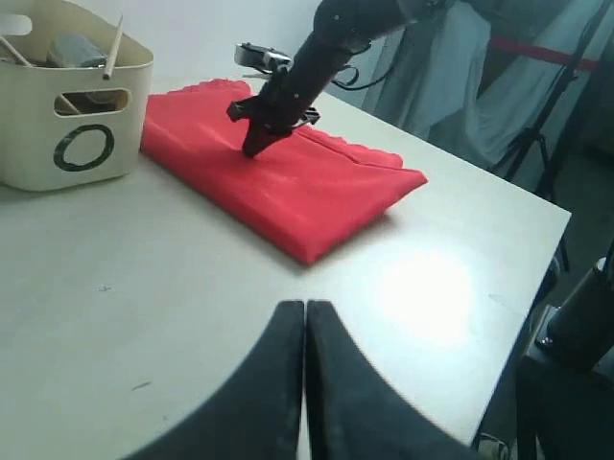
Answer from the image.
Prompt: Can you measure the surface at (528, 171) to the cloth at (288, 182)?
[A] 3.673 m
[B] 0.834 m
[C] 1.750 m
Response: C

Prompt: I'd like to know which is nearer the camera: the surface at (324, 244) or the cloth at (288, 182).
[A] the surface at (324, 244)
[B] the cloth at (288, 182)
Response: A

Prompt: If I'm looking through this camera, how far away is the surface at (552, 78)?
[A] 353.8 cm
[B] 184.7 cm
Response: B

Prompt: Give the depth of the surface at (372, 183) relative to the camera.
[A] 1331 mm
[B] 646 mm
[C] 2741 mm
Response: B

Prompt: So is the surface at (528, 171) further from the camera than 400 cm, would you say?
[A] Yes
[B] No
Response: B

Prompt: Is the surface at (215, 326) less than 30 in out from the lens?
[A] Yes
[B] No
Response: A

